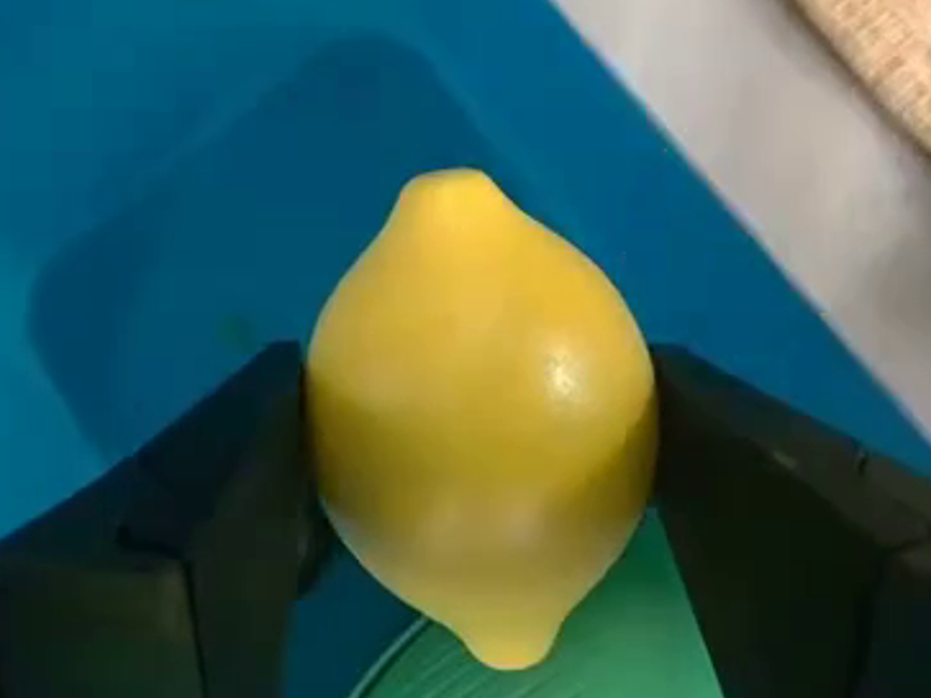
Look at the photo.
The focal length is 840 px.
teleop here, will the lemon fit between the pads at 6 cm open? (yes/no) -> yes
